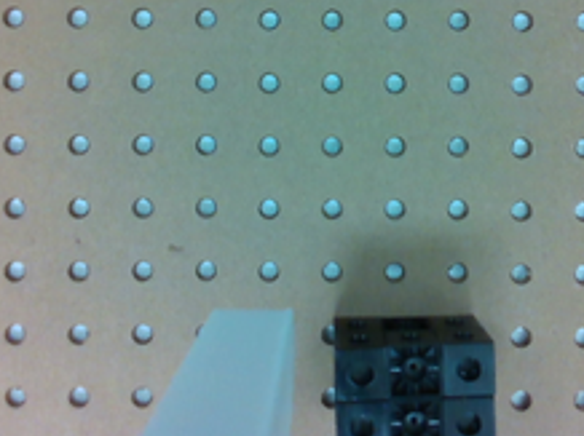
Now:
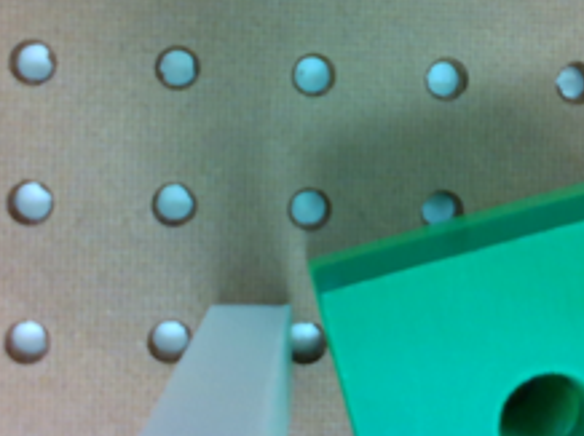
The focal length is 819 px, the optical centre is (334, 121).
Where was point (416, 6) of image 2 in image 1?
out of view
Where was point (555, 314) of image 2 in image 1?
out of view
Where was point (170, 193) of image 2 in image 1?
out of view
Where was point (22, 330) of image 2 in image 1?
out of view
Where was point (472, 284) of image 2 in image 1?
out of view
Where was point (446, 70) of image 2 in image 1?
out of view
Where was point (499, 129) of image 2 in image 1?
out of view
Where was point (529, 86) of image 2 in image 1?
out of view
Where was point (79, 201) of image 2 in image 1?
out of view
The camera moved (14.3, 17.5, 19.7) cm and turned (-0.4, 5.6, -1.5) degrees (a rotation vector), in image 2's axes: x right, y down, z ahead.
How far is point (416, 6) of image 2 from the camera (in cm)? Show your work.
Match in image 1: out of view, so can't triangulate
Depth by eye ~ 15.6 cm
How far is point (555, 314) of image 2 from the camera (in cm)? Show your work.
Match in image 1: out of view, so can't triangulate
Depth by eye ~ 12.8 cm
